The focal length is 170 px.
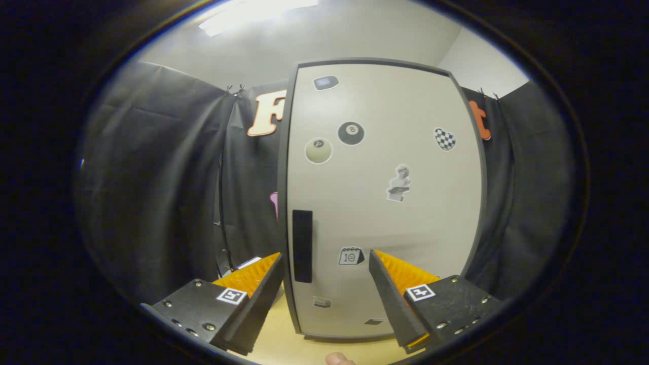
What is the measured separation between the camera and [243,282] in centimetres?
8.3

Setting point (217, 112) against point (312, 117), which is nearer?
point (312, 117)

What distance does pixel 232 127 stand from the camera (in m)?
0.752

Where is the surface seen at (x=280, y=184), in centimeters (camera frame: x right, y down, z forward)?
(-7.4, -0.9, 24.9)

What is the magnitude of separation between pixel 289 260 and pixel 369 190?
0.585ft

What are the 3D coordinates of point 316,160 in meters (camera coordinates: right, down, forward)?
(-0.018, -0.048, 0.243)

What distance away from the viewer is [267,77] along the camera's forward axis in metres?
0.730

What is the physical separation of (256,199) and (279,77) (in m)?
0.806

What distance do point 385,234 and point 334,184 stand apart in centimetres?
11.4

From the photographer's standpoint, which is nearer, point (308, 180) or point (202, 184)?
point (308, 180)

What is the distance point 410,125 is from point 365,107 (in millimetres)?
79

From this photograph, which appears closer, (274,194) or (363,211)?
(363,211)

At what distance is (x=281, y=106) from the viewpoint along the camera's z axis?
70.4 cm

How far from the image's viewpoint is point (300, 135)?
247 millimetres

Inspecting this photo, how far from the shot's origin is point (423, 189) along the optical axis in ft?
0.716

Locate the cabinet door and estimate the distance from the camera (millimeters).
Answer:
(386, 203), 226 millimeters

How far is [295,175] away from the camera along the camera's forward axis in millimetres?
247

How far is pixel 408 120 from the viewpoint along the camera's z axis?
223 mm
